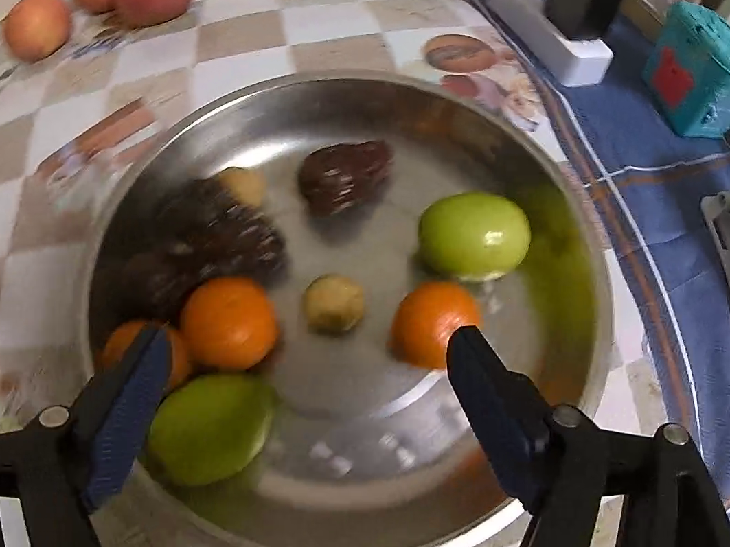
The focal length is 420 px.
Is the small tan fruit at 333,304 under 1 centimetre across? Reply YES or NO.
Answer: NO
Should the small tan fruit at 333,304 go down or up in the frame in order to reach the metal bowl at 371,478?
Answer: Down
